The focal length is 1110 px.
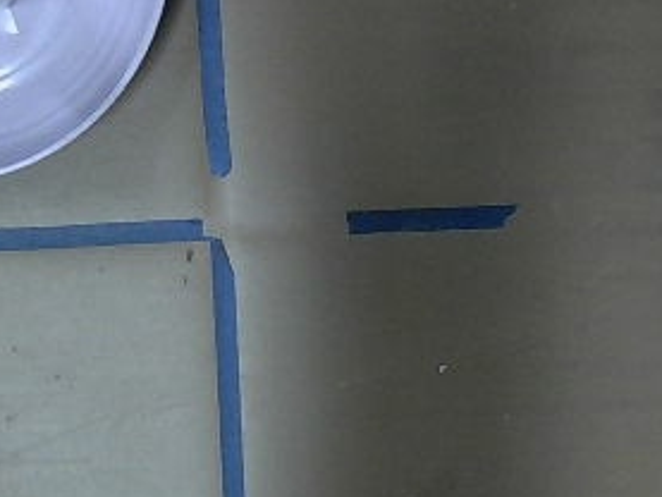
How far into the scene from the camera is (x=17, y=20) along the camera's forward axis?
46.1 cm

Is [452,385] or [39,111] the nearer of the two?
[39,111]

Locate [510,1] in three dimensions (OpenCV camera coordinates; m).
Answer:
(0.076, -0.105, 0.472)

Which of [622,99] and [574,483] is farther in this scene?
[574,483]

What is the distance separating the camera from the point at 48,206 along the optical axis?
1.579 ft

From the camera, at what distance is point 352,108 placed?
1.569 feet

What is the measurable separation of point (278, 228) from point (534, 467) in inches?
6.37

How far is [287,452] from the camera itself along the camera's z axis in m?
0.507

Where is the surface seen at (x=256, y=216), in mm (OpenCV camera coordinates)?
(-33, -14, 486)

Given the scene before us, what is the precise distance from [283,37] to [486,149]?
0.330 feet

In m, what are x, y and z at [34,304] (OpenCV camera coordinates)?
(-0.133, 0.025, 0.490)

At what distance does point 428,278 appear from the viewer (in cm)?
49.4

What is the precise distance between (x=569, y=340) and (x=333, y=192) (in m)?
0.126

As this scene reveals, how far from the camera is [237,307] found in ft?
1.619

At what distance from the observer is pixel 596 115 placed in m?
0.483

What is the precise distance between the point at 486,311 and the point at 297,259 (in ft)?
0.288

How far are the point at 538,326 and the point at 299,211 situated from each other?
11.9 centimetres

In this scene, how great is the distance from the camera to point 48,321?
49.1 cm

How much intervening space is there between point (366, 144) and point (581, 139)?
0.306 ft

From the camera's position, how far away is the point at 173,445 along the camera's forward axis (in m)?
0.505
